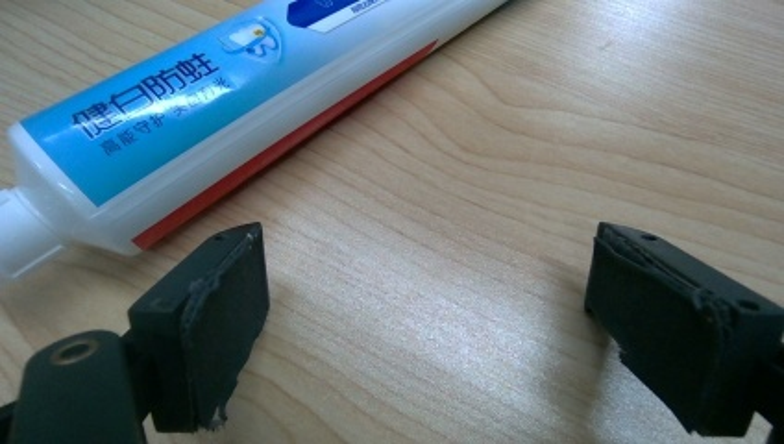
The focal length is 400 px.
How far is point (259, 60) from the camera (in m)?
0.103
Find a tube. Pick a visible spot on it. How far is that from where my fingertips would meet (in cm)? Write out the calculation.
Where the fingertips would meet: pixel (423, 245), depth ≈ 11.2 cm
Tube: pixel (222, 102), depth ≈ 9.7 cm
Ahead = object depth − fingertip depth = 9.7 − 11.2 = -1.5 cm
Right of the fingertips ≈ -5.0 cm
Down from the fingertips ≈ -3.5 cm
Straight-line distance = √(ahead² + right² + down²) = √((-1.5)² + (-5.0)² + (-3.5)²) = 6.3 cm
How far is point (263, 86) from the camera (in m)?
0.102
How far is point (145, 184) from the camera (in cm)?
8.9
